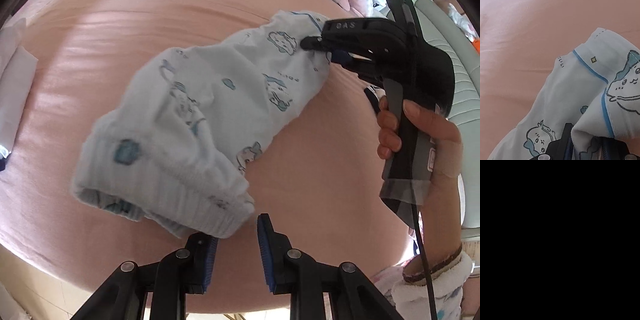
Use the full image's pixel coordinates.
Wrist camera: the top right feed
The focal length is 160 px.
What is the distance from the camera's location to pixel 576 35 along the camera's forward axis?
0.202 meters

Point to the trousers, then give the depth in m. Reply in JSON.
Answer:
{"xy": [614, 92], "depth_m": 0.081}

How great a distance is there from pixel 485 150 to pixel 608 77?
0.177 metres

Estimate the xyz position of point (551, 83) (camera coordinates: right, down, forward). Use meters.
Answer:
(-0.007, 0.003, 0.128)

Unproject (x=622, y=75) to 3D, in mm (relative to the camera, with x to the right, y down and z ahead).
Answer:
(37, -3, 90)

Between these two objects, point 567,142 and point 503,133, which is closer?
point 567,142

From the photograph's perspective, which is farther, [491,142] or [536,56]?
[536,56]

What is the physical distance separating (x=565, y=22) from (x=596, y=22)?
0.051 meters

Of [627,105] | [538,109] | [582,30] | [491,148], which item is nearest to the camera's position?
[627,105]

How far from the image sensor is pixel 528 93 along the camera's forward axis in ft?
0.615

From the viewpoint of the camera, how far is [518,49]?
24.7cm

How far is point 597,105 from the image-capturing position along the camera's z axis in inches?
3.23

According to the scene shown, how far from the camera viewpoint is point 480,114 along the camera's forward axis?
0.702 feet

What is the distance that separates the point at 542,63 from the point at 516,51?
0.228 ft

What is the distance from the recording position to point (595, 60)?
0.110 meters

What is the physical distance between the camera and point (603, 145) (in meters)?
0.082

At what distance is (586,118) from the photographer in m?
0.082

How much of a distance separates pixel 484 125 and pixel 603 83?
17.7 cm
